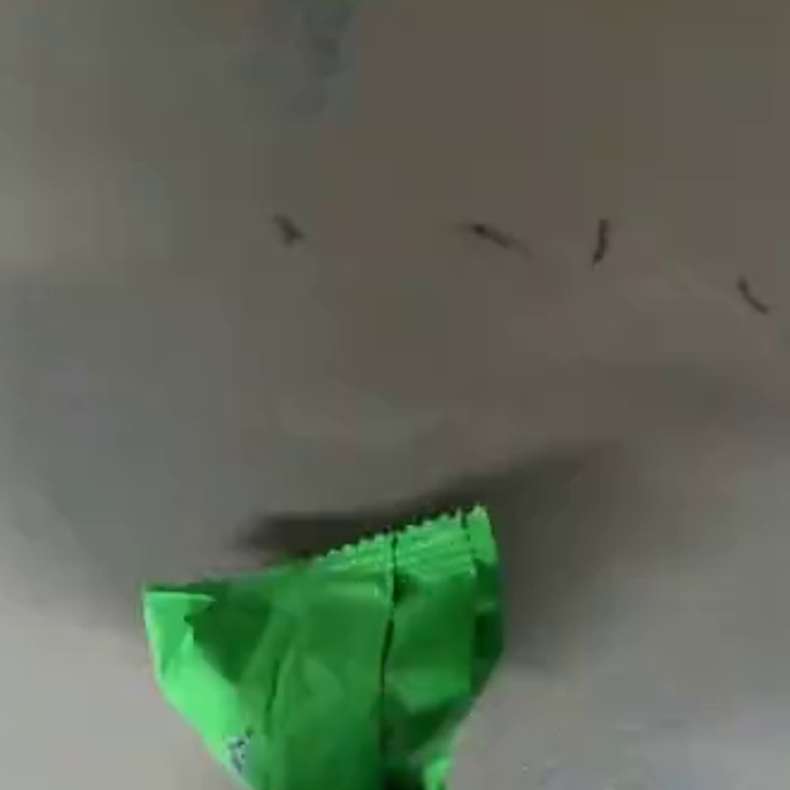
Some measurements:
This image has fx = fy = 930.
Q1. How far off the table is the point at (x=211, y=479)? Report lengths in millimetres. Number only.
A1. 0

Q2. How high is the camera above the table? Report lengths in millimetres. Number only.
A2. 166

